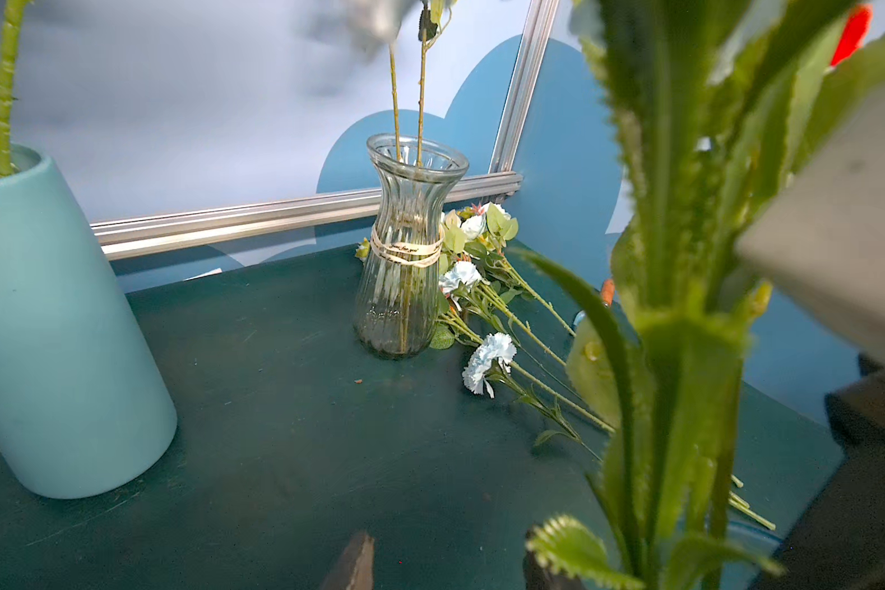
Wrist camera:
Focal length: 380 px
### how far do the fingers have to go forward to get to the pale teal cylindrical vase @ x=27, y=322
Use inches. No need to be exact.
about 4 in

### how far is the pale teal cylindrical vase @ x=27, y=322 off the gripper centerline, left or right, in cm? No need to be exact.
22 cm to the left

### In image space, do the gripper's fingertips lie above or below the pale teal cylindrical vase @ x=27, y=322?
below

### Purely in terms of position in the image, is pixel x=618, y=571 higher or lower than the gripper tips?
lower

